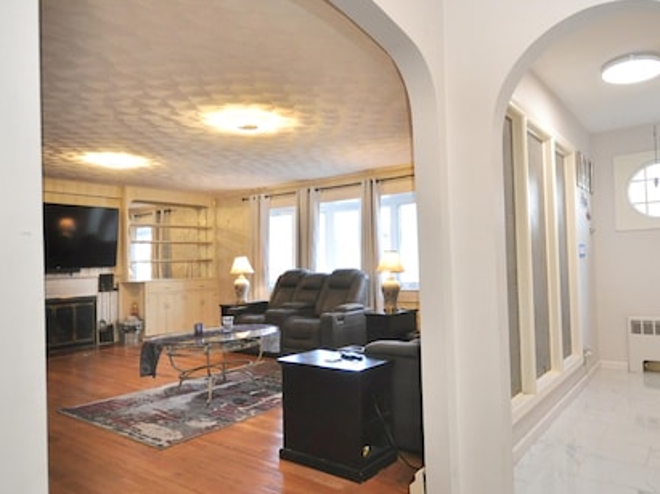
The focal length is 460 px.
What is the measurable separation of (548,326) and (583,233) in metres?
1.40

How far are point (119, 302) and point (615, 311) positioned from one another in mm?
6951

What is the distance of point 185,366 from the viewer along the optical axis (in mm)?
5677

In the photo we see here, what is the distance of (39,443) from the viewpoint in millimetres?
809

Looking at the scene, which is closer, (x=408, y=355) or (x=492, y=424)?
(x=492, y=424)

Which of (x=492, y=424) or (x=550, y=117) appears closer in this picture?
(x=492, y=424)

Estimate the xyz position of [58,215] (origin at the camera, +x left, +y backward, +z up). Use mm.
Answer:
(3584, -6655, 421)

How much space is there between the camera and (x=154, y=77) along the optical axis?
3.24 meters

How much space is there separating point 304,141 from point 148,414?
293 cm

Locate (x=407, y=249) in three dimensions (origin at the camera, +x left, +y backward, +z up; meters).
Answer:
(-1.10, -6.30, -0.03)

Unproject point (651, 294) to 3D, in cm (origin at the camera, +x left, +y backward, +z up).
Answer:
(-325, -428, -48)

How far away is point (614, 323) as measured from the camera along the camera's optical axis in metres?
4.50

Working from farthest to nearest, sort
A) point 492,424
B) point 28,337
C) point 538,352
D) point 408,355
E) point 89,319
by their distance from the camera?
point 89,319
point 538,352
point 408,355
point 492,424
point 28,337

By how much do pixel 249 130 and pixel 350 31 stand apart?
2.18 metres

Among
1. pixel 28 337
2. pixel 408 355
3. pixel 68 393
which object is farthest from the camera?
pixel 68 393

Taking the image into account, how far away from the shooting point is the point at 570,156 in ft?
13.1

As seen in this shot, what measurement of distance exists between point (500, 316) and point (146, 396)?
356 centimetres

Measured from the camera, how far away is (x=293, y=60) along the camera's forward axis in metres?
2.93

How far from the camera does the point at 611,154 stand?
179 inches

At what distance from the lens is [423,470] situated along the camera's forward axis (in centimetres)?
210

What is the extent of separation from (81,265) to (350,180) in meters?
4.00

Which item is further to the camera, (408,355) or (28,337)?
(408,355)

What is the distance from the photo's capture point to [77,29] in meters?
2.61
